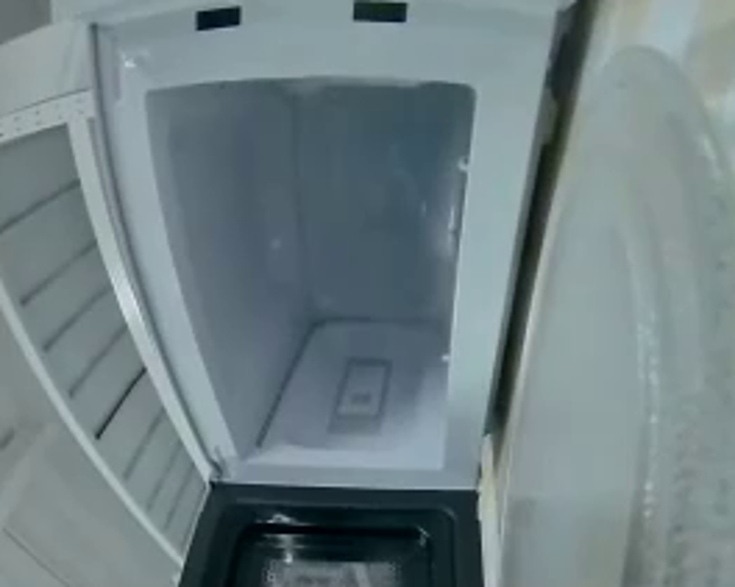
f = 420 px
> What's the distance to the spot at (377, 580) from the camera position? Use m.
0.275 m.
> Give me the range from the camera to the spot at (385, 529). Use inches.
11.9 in.
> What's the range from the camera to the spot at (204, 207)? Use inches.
12.3 in.
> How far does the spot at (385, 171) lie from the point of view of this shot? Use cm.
48.7 cm.
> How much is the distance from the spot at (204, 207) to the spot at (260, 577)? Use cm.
27.1 cm.
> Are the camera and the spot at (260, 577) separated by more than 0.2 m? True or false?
True.
